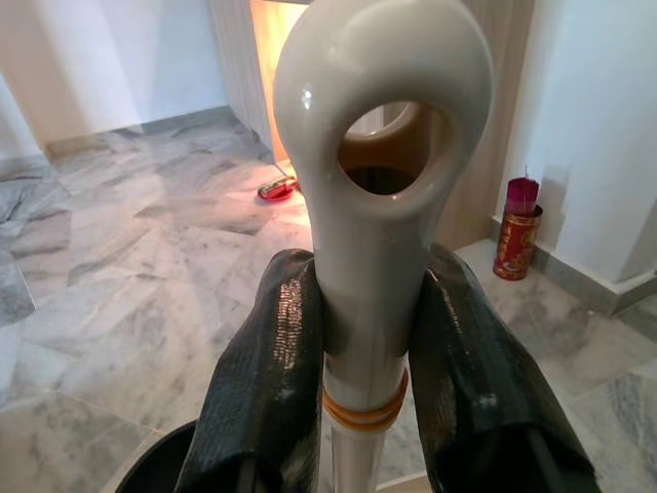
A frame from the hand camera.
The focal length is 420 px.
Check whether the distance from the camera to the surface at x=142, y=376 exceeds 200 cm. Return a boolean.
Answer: False
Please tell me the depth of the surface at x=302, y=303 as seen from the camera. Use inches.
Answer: 2.9 in.
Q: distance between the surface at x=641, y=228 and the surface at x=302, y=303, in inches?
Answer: 46.1 in.
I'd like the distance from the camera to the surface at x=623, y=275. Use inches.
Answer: 42.4 in.
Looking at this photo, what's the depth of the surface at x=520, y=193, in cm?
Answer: 113.4 cm.
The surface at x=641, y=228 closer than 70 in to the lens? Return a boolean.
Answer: True
